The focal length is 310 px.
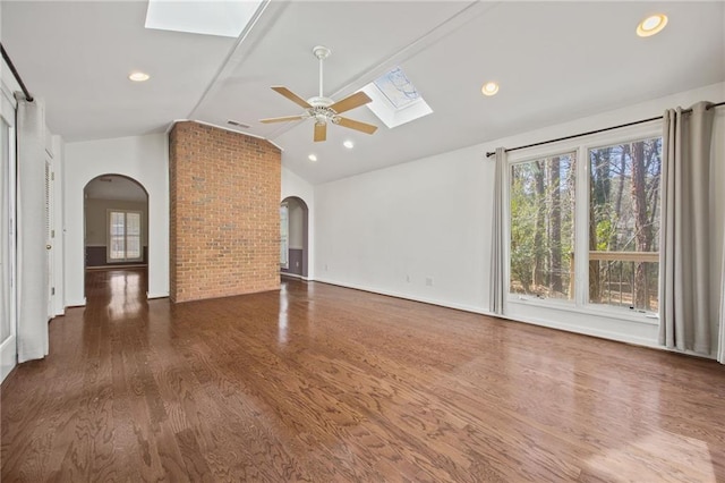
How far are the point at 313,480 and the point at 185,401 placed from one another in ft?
3.96

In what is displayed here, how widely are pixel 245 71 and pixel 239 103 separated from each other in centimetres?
102

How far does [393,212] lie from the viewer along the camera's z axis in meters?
6.14

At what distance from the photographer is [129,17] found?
238 centimetres

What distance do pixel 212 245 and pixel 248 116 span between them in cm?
234

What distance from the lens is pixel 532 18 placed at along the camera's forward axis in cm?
275

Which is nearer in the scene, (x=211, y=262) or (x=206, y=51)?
(x=206, y=51)

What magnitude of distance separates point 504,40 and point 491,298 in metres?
3.18

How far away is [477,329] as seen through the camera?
3.99 meters

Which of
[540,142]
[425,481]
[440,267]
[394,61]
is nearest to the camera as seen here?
[425,481]

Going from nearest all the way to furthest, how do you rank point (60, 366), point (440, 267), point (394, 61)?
point (60, 366)
point (394, 61)
point (440, 267)

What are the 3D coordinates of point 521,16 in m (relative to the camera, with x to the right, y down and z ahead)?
(1.39, -1.96, 2.74)

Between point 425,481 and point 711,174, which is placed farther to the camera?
point 711,174

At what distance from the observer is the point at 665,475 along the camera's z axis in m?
1.57

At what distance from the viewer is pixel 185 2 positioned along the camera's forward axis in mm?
2654

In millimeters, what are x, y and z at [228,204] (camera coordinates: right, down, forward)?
(-2505, -687, 5871)

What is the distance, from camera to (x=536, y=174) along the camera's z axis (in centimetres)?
436

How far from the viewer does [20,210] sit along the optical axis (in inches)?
107

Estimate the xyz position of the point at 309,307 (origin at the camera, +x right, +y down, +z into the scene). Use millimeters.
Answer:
(-851, 1071, 5082)

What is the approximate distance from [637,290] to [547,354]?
142 cm

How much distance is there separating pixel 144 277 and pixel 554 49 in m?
9.82

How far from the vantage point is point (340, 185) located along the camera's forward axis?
7.38 metres
